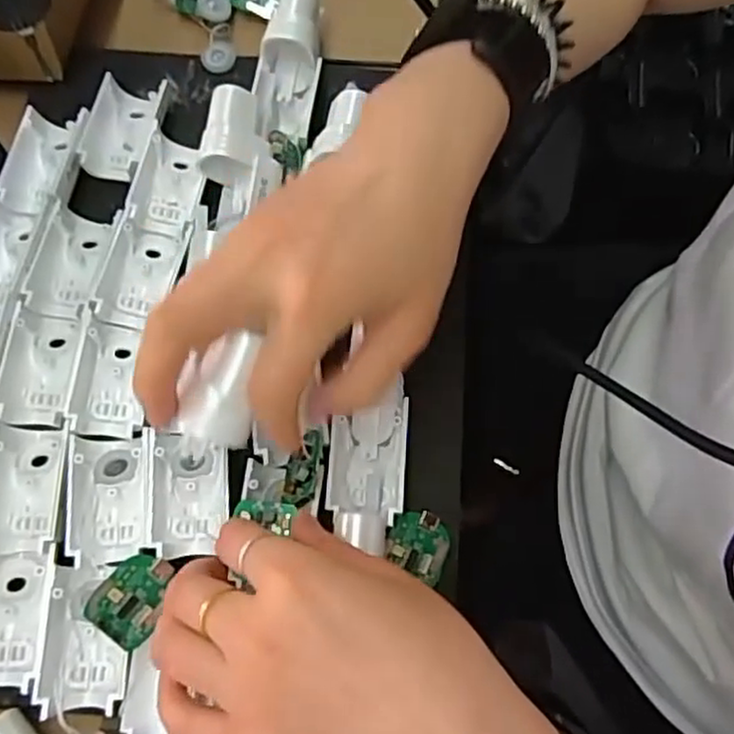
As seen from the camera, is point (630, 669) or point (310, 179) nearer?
point (310, 179)

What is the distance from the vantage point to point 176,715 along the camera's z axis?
241 mm

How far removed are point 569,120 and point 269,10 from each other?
0.216 meters

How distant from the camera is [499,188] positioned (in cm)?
28.9

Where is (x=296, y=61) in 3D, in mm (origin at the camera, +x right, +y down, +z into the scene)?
(-38, -165, 378)

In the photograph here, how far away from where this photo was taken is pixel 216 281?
0.231 metres

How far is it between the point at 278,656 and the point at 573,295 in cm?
35.9

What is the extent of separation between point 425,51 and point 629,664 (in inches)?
14.38

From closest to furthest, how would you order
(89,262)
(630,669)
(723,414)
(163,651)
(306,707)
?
(306,707) < (163,651) < (723,414) < (89,262) < (630,669)

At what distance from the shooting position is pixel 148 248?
0.365 metres

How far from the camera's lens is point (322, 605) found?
0.222m

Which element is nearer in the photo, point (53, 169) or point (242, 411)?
point (242, 411)

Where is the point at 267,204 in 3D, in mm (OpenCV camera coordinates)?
(-35, -57, 248)

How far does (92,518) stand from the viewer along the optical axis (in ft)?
1.041

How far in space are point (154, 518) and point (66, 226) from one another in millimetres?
156

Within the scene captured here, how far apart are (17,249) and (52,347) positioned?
0.059 m

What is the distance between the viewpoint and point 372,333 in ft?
0.820

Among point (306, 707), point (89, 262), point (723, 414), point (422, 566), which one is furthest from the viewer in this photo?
point (89, 262)

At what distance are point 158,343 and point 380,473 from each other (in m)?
0.134

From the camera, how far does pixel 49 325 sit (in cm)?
35.1

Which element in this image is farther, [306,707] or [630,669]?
[630,669]

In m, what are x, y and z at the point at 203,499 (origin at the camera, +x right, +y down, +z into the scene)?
(-0.075, 0.061, 0.326)

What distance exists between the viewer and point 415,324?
0.254 metres
